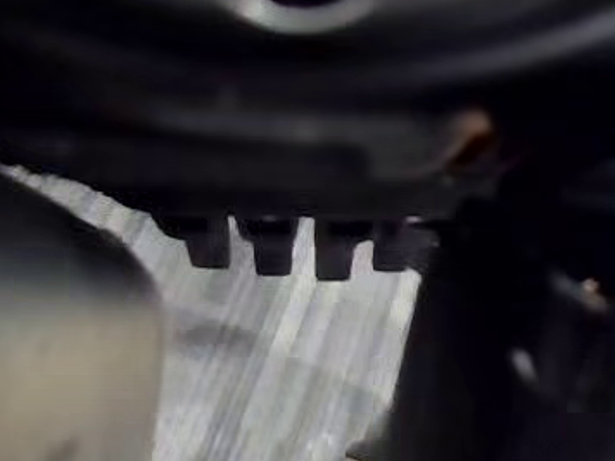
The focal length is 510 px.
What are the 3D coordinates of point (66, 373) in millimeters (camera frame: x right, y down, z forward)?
(-30, 18, 63)

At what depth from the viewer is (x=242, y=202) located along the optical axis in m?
0.071

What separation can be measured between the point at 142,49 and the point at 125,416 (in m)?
0.060

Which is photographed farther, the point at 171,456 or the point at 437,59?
the point at 171,456

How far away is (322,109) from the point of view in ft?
0.171

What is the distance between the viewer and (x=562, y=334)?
0.042m

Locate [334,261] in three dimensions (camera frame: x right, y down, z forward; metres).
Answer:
(0.006, 0.008, 0.124)

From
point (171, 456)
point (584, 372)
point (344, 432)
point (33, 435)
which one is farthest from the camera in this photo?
point (344, 432)

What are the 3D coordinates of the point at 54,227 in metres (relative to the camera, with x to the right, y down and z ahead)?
(-0.033, 0.000, 0.068)

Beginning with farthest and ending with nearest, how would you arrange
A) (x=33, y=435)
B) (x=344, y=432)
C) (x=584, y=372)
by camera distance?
(x=344, y=432) > (x=33, y=435) > (x=584, y=372)

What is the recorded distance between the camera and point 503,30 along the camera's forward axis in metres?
0.047

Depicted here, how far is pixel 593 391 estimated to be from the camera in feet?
0.133

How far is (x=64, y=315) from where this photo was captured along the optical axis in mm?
62

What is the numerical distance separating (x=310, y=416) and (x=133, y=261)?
70.7 cm

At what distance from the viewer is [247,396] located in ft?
2.281

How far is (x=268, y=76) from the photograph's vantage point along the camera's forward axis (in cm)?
5.0

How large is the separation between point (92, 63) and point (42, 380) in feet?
0.121

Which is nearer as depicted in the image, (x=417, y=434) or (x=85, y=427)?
(x=417, y=434)

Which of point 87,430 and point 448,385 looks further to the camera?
point 87,430

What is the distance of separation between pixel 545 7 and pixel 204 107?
31mm

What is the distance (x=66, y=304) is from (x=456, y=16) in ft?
0.173

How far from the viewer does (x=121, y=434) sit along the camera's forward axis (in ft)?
0.269

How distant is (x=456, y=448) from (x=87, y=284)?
49mm
